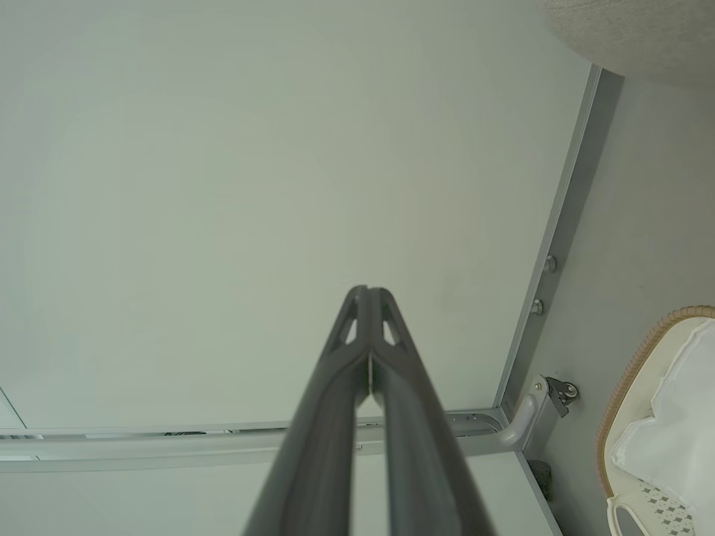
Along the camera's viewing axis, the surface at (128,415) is 82.7cm out.
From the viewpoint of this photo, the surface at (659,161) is 52.5cm away.
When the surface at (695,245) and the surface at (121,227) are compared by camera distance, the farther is the surface at (121,227).
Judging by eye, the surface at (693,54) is 19.7cm from the camera.
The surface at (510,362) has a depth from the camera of 86.1cm.
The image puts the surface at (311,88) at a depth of 55.0cm.
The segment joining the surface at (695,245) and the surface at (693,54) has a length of 39.0cm.
